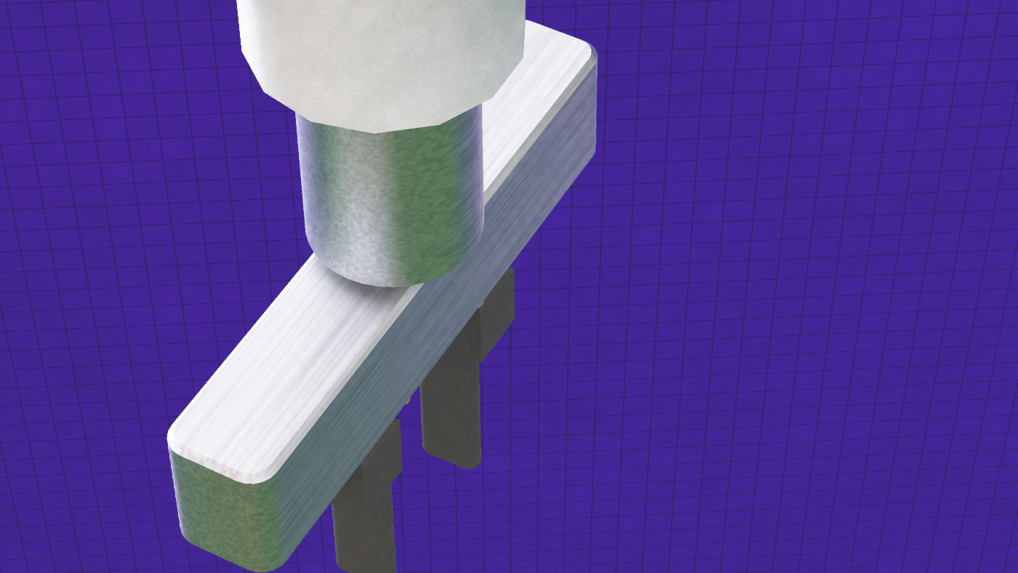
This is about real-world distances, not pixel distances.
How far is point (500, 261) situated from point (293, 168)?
0.31 meters

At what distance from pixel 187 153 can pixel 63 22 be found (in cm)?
7.1

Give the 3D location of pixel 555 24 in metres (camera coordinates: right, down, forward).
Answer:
(0.015, -0.084, 0.928)

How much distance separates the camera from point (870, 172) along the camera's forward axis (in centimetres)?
99.0

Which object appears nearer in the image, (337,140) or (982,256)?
(337,140)

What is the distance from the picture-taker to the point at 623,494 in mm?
1121

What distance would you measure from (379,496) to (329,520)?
18.07 inches

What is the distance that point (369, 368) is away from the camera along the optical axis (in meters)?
0.63

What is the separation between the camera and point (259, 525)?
61.0 cm

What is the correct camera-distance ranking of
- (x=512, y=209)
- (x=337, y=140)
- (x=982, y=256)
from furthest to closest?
(x=982, y=256)
(x=512, y=209)
(x=337, y=140)

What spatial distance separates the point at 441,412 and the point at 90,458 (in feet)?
1.29

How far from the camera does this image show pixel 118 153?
962 mm

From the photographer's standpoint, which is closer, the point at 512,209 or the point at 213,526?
the point at 213,526

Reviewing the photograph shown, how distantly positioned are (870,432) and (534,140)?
1.514 ft

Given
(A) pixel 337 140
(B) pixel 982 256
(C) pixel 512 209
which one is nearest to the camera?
(A) pixel 337 140

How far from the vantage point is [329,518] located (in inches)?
44.18

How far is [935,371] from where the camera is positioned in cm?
107.4

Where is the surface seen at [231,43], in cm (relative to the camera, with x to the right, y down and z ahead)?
(-8.9, -7.8, 92.7)

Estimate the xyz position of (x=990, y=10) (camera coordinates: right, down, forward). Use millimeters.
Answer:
(156, -89, 935)

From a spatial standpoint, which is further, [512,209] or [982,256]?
[982,256]

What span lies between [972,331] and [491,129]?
43.1cm

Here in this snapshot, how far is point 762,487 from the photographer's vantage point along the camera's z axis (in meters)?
1.12

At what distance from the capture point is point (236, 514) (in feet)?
2.00
